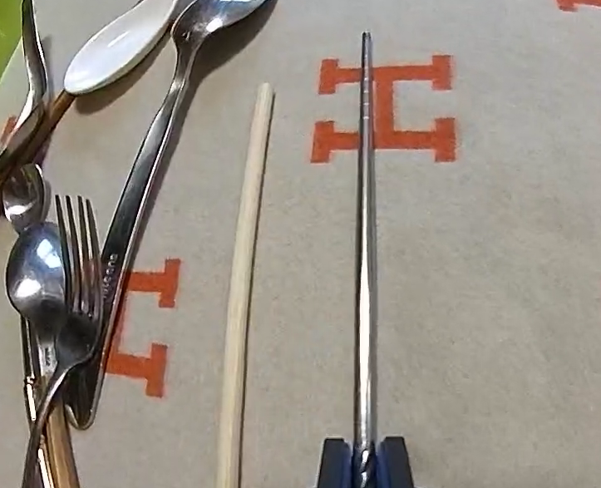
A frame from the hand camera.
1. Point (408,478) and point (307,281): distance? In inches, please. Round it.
3 in
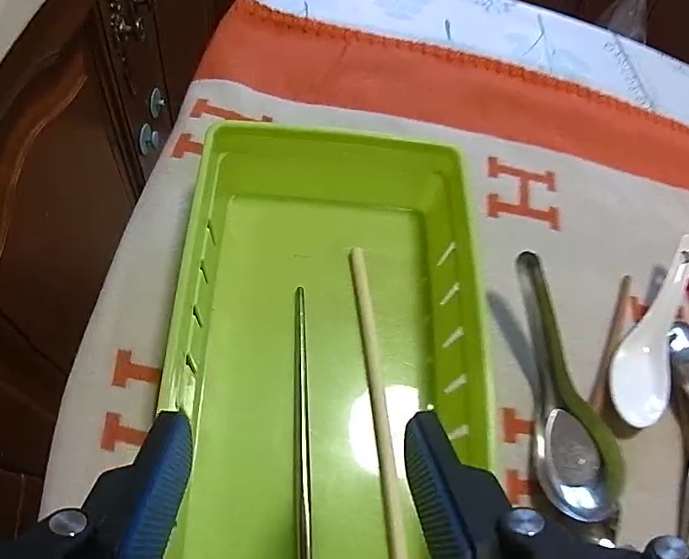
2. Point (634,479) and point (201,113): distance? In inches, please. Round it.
12 in
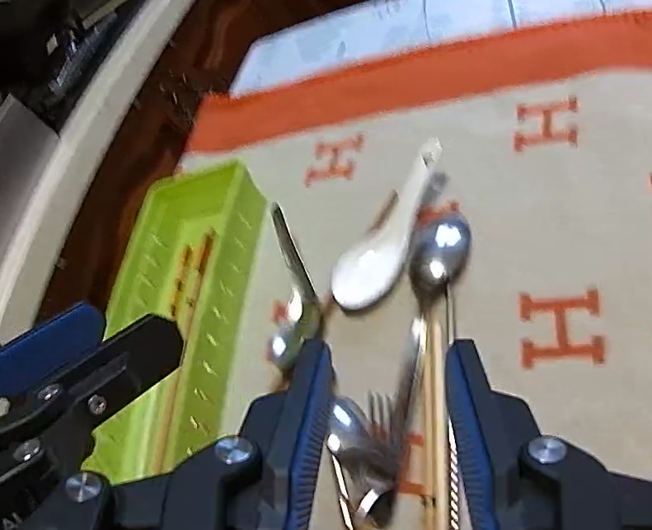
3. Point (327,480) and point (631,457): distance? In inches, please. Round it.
7 in
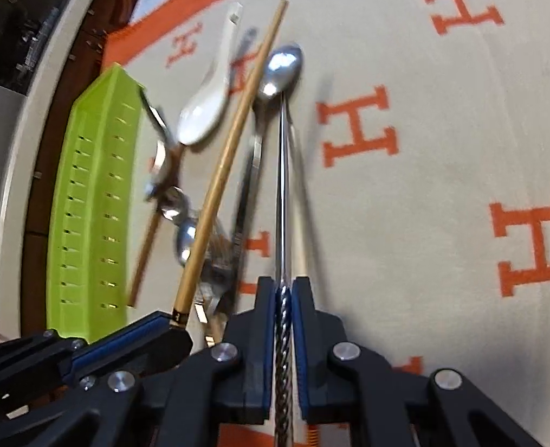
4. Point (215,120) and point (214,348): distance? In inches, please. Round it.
8 in
